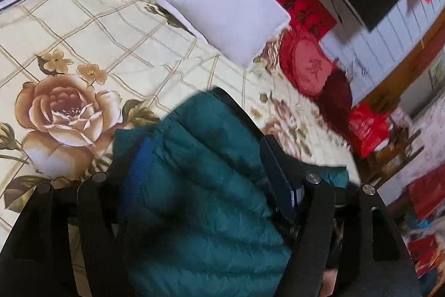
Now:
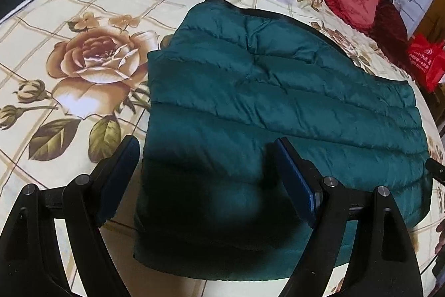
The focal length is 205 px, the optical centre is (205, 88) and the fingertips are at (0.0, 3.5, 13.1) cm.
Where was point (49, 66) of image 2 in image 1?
[18, 111]
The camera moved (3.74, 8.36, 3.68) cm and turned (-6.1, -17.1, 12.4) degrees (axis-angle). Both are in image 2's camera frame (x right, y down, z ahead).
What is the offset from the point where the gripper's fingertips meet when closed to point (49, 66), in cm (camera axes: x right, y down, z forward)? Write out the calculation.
Same point in image 1: (18, 111)
Lens distortion: too large to triangulate
Depth by eye ≈ 22.3 cm
Right of the camera ≈ -21.5 cm
Down from the camera ≈ -3.1 cm
From the fingertips = (right, down, depth) - fingertips = (-21.5, -3.1, 22.3) - (0.0, 3.5, 13.1) = (-21.5, -6.6, 9.2) cm
Would closing now pinch that exact spot? no
